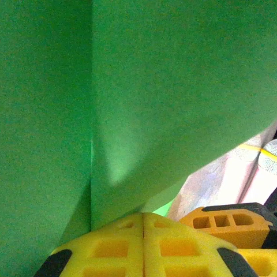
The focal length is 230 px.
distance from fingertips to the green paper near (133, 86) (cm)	6.0
